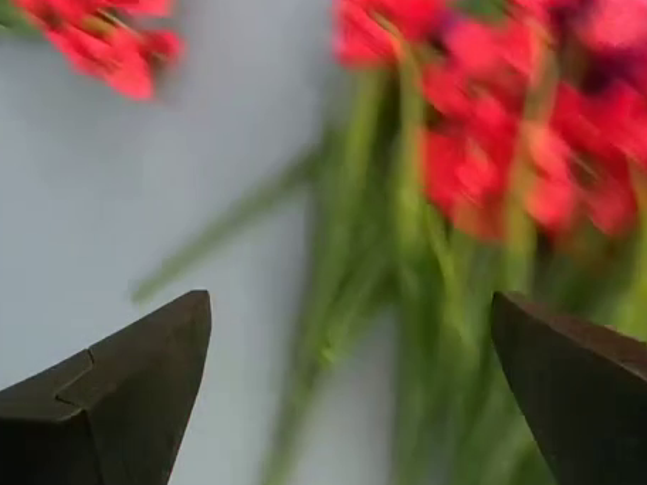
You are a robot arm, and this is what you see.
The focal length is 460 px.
Tell me the distance from the viewpoint to pixel 31,234. Give it in centimetres.

Maybe 21.9 cm.

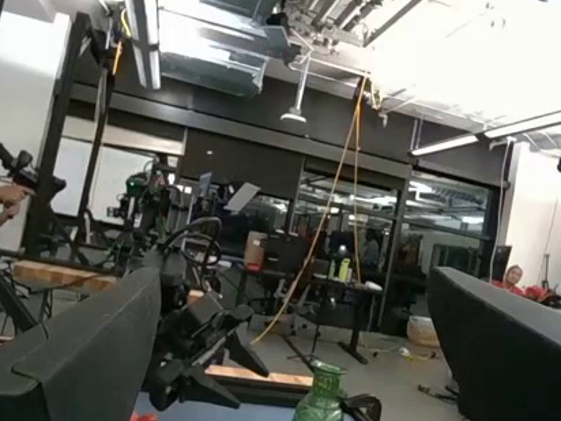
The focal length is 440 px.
Tell me the distance from the viewpoint to pixel 293,177. Give it in centimetres.

Maybe 498.6 cm.

